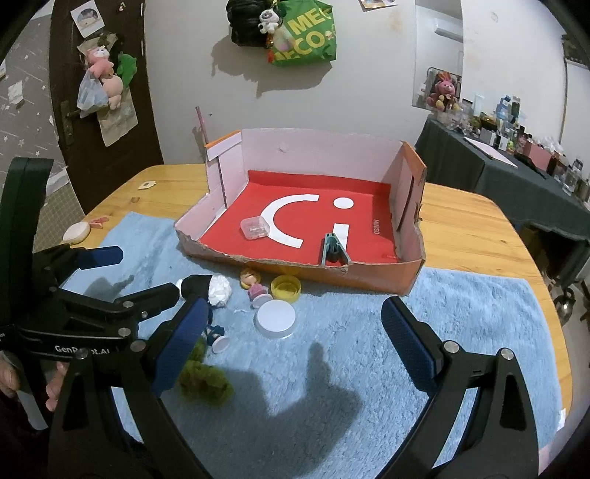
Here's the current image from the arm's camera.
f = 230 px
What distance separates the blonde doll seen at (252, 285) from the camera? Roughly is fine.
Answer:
Approximately 23 cm.
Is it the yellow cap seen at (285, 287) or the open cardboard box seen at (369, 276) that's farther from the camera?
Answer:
I'd go with the yellow cap.
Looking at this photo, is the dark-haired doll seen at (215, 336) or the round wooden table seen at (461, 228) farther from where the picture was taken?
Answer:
The round wooden table, it's more distant.
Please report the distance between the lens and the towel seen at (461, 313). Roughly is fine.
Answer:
Maybe 19 cm.
